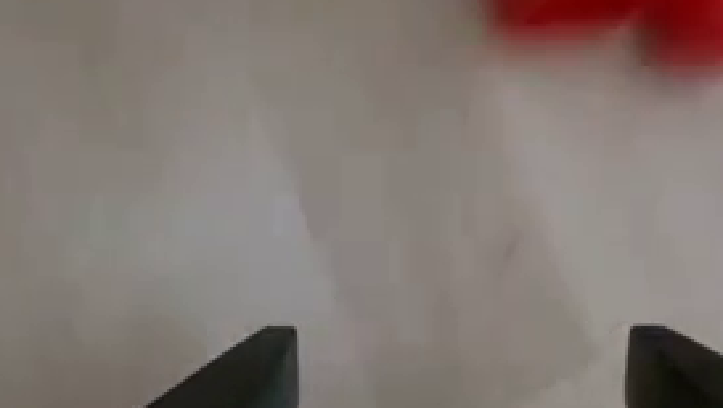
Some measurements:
Operator: Quick one: pixel (631, 260) nearer the lens than pixel (78, 337)?
Robot: Nope
Operator: Is pixel (427, 75) in excess of 8 cm from the lens?
Robot: Yep
Operator: distance camera pixel (634, 311)
Answer in centimeters.
Robot: 18.4 cm
Operator: Distance of pixel (631, 260) relative to pixel (615, 70) in centimeters?
Robot: 4.4 cm
